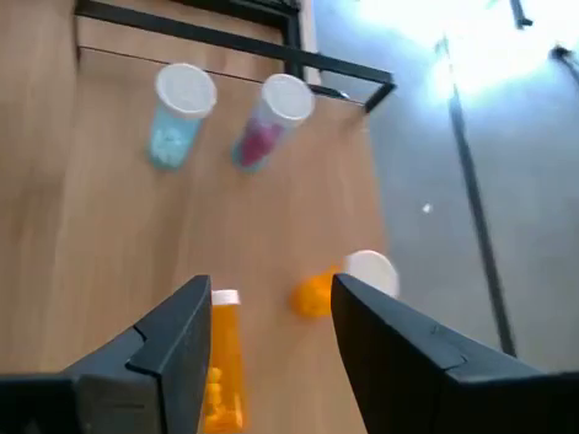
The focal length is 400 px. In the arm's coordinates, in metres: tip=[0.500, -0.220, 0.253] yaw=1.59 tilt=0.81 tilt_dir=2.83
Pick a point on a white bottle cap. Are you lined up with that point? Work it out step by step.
White bottle cap: at (368, 264)
Where the gripper would land, going straight down: (153, 354)
Offset right in the image ≈ 0.062 m
Offset up in the image ≈ 0.025 m
Image right, in the arm's axes = (cos(yaw), sin(yaw)) = (cos(1.59), sin(1.59)) = (-0.019, 1.000)
Image up, in the arm's axes = (-sin(yaw), cos(yaw)) = (-1.000, -0.019)
Move = offset right * image right + offset up * image up = 0.062 * (-0.019, 1.000) + 0.025 * (-1.000, -0.019) = (-0.026, 0.062) m
New position = tip + move = (0.500, -0.220) + (-0.026, 0.062) = (0.474, -0.158) m
Distance to move = sqrt((-0.026)^2 + 0.062^2) = 0.067 m
Lined up (within 0.02 m)? 0.067 >= 0.02, so no
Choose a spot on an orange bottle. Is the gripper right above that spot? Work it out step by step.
Orange bottle: at (225, 398)
Where the gripper would land, going straight down: (153, 354)
Offset right in the image ≈ 0.000 m
Offset up in the image ≈ -0.029 m
Image right, in the arm's axes = (cos(yaw), sin(yaw)) = (cos(1.59), sin(1.59)) = (-0.019, 1.000)
Image up, in the arm's axes = (-sin(yaw), cos(yaw)) = (-1.000, -0.019)
Move = offset right * image right + offset up * image up = 0.000 * (-0.019, 1.000) + (-0.029) * (-1.000, -0.019) = (0.029, 0.001) m
New position = tip + move = (0.500, -0.220) + (0.029, 0.001) = (0.529, -0.219) m
Distance to move = sqrt(0.029^2 + 0.001^2) = 0.029 m
Lined up (within 0.02 m)? 0.029 >= 0.02, so no
